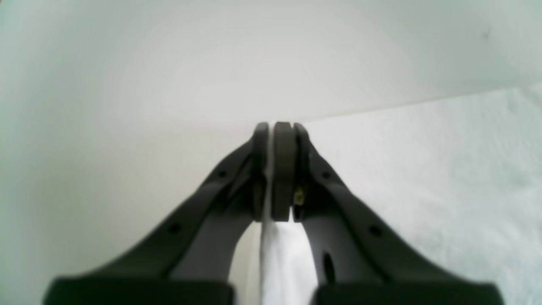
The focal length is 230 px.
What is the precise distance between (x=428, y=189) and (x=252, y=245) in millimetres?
114

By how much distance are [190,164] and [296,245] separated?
88mm

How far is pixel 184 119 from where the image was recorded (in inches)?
6.42

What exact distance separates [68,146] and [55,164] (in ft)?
0.053

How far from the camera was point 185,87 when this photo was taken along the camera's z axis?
166 mm

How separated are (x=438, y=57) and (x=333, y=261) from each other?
15.2cm

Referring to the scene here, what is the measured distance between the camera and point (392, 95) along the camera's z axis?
150 millimetres

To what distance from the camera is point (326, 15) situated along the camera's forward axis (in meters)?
0.161

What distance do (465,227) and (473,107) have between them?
0.074 m

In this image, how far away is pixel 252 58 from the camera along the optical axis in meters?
0.163

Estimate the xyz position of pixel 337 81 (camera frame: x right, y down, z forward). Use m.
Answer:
(0.042, -0.050, 0.155)

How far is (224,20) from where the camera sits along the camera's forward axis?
6.64 inches

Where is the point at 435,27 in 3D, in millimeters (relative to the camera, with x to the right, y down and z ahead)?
(107, -85, 152)

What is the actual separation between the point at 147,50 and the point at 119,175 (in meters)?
0.095

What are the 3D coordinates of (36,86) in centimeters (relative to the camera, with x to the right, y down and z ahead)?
(-18.7, -5.4, 17.7)

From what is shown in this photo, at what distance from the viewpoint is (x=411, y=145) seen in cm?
14.4

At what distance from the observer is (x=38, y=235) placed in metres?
0.162

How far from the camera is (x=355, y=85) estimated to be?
15.3cm
